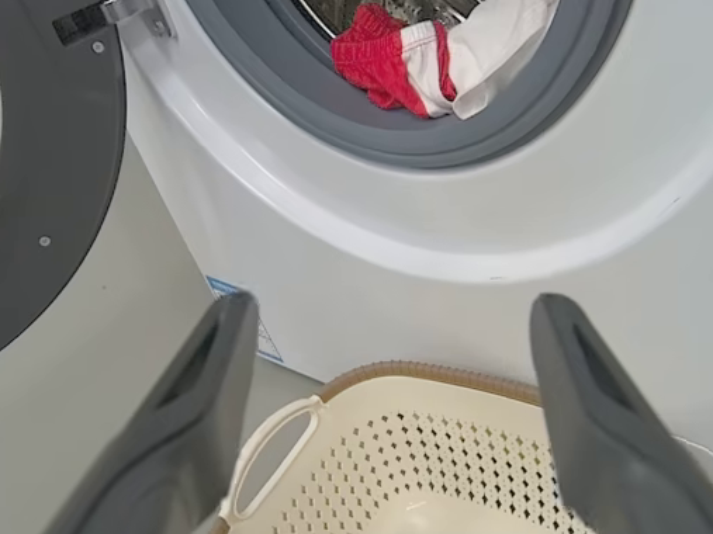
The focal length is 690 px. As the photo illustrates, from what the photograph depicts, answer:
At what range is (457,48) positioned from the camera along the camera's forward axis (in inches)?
17.86

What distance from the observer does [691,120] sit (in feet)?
1.03

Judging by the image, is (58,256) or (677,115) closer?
(677,115)

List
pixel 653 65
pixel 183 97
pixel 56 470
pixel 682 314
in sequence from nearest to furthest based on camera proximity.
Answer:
pixel 653 65 < pixel 682 314 < pixel 183 97 < pixel 56 470

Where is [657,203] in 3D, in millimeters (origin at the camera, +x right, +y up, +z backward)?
(155, 33, -347)

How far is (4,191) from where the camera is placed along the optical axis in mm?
497

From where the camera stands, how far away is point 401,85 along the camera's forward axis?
469mm

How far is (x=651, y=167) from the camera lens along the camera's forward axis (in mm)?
344

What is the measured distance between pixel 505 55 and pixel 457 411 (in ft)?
0.90

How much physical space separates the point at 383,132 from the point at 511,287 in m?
0.13

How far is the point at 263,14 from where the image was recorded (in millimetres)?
501

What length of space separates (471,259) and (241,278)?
0.957ft

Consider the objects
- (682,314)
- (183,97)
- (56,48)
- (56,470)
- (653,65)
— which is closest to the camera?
(653,65)

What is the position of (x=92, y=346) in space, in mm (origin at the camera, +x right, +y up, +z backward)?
(-344, -103, -907)

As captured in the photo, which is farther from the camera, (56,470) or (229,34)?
(56,470)

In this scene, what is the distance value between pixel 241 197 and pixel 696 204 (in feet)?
1.21

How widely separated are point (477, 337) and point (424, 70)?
19.7 cm

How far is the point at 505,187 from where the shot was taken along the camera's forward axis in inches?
16.59

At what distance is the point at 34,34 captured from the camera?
0.47 meters

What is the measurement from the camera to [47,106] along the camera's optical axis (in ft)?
1.61

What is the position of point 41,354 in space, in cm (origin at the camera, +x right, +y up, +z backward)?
(-42.3, -11.7, -93.7)

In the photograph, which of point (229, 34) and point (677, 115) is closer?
point (677, 115)

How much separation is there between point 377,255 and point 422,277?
0.04 metres
